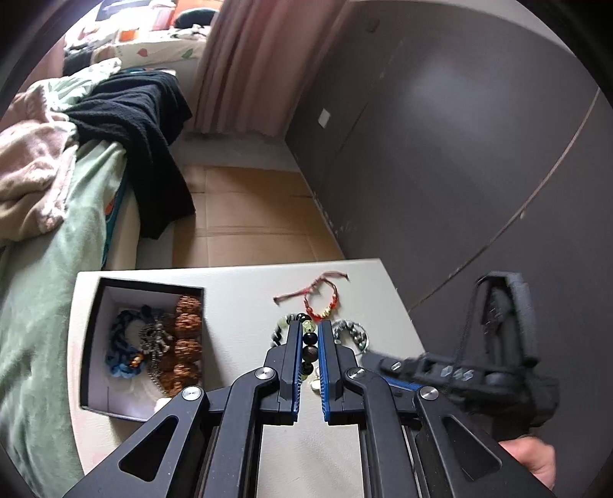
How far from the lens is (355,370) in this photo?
7.9cm

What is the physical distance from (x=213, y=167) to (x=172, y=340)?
1.134 metres

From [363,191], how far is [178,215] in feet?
2.375

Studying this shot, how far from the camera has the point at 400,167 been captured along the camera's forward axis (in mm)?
709

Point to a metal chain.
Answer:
(154, 338)

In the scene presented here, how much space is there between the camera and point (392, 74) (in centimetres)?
64.9

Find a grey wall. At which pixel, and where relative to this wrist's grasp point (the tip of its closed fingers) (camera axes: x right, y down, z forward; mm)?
[459,153], offset (425, -353, 376)

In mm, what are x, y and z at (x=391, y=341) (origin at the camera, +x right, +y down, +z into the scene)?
(110, 100, 289)

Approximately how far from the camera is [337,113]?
3.192ft

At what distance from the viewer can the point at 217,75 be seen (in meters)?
0.888

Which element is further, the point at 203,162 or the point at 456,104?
the point at 203,162

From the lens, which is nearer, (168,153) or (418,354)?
(418,354)

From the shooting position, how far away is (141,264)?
65.1 cm

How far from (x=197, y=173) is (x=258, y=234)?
0.487 metres

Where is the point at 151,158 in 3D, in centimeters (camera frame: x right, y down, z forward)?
(-40.6, -28.0, 46.2)

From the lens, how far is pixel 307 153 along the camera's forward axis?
48.95 inches

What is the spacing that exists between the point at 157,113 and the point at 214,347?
31.85 inches

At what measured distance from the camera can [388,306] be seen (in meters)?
0.323

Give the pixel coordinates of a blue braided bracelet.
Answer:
(120,346)

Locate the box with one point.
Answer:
(91, 344)

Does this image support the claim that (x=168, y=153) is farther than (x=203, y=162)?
No
